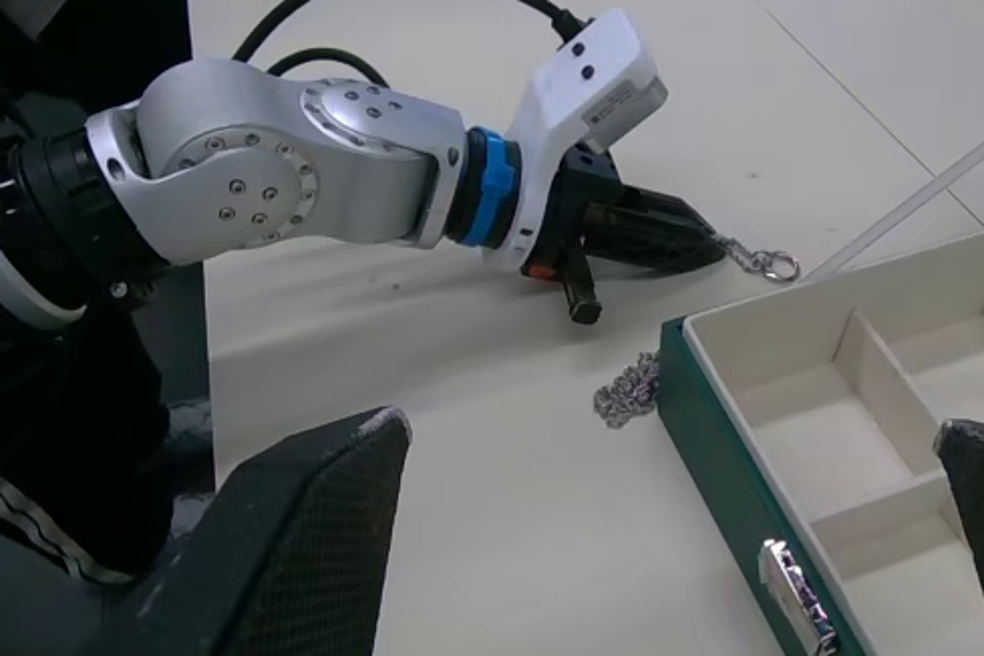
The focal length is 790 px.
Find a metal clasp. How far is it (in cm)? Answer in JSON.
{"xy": [783, 578], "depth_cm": 23.4}
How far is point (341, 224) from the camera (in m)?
0.313
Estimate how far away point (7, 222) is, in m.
0.263
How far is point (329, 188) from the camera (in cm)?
29.7
